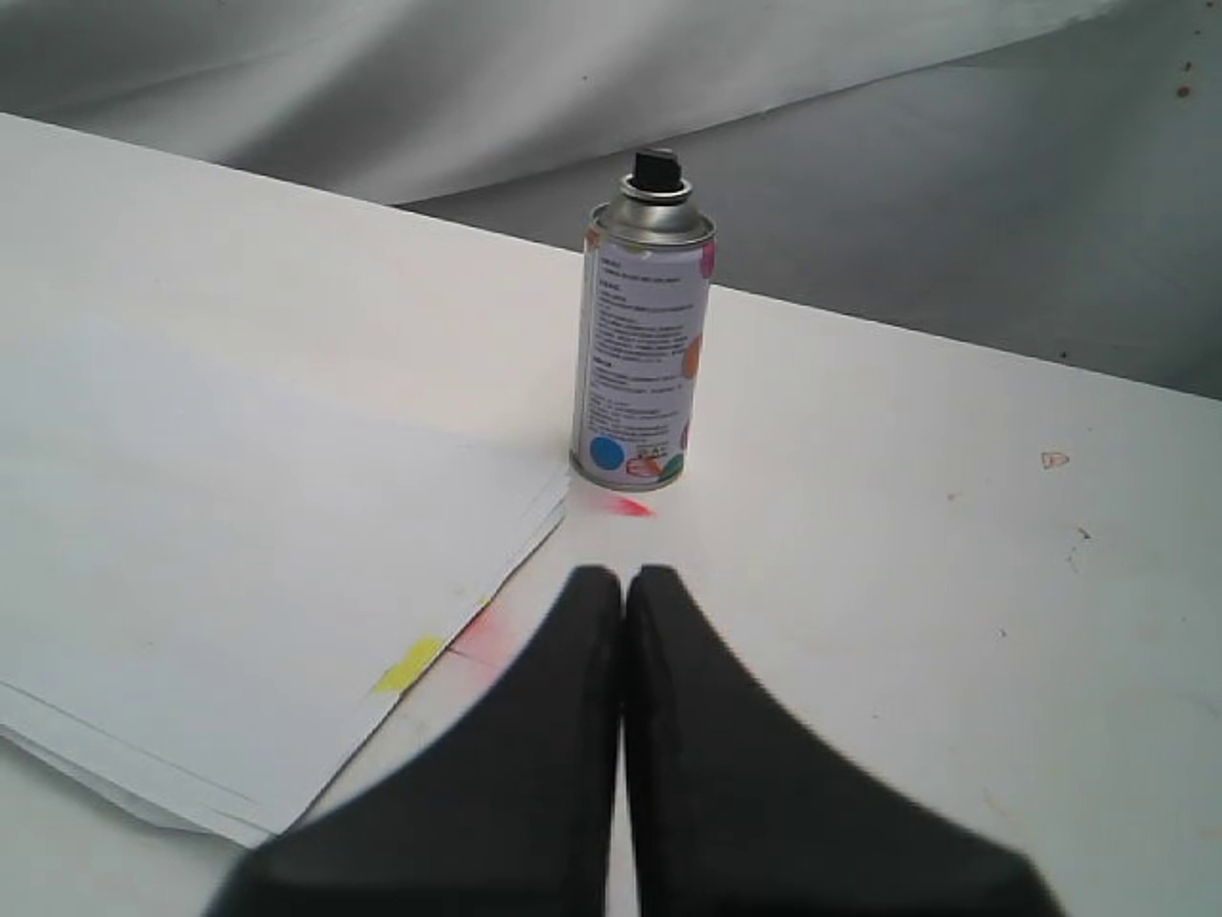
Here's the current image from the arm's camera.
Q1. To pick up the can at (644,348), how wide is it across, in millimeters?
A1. 57 millimeters

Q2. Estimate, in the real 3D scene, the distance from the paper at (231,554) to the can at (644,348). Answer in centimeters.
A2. 19.9 centimeters

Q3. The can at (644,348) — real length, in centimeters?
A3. 16.4 centimeters

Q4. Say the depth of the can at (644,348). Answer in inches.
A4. 16.8 inches

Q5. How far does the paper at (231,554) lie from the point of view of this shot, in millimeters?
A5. 401 millimeters

